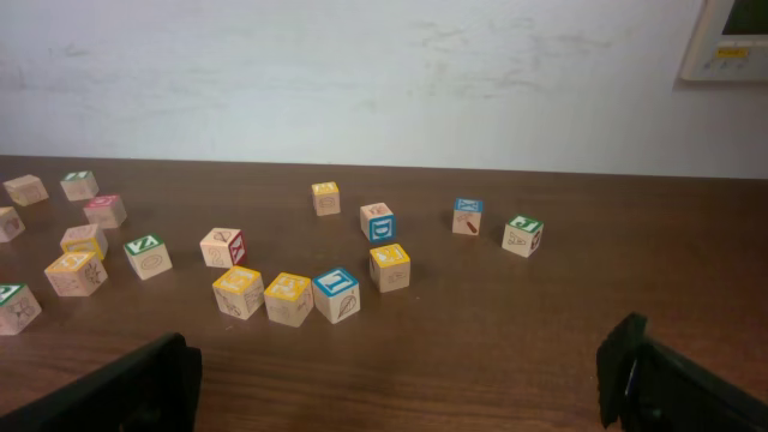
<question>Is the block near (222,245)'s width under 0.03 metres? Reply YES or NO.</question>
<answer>NO</answer>
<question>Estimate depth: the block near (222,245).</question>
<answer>15.4 inches</answer>
